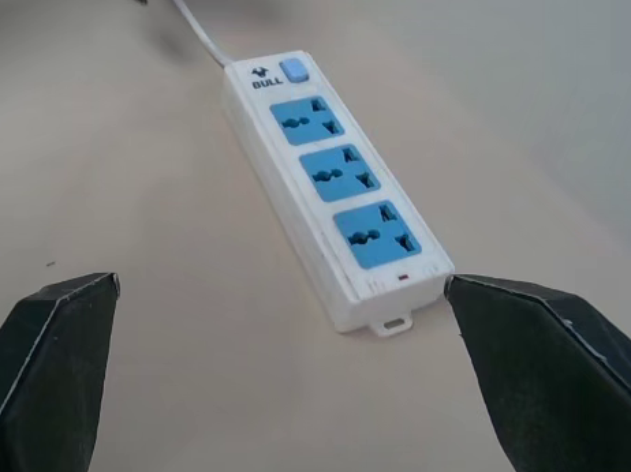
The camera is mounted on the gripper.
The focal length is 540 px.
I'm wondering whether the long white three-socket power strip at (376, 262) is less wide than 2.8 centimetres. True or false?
False.
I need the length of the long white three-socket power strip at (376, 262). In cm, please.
Taking its longest dimension, the long white three-socket power strip at (376, 262) measures about 18.0 centimetres.
